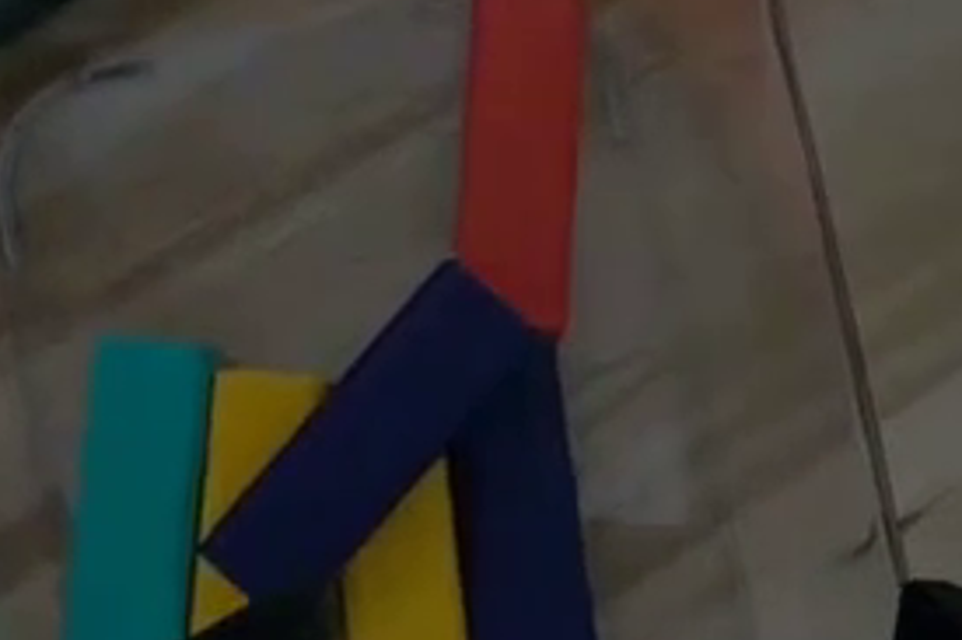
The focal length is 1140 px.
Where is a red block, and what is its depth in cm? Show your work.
Location: (533, 12)
Edge pixels: (467, 150), (579, 158)
Size in the image = √((579 − 467)² + (158 − 150)²) = 112 px
Real size ≈ 2.4 cm
Depth = focal length × real size ÷ size in the image = 1140 × 2.4 ÷ 112 = 24.4 cm
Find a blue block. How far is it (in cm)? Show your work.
Location: (316, 505)
Edge pixels: (245, 588), (494, 296)
Size in the image = √((494 − 245)² + (588 − 296)²) = 384 px
Real size ≈ 7.5 cm
Depth = focal length × real size ÷ size in the image = 1140 × 7.5 ÷ 384 = 22.3 cm
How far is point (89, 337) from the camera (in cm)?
25.2
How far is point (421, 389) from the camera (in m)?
0.221
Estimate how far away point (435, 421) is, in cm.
22.1
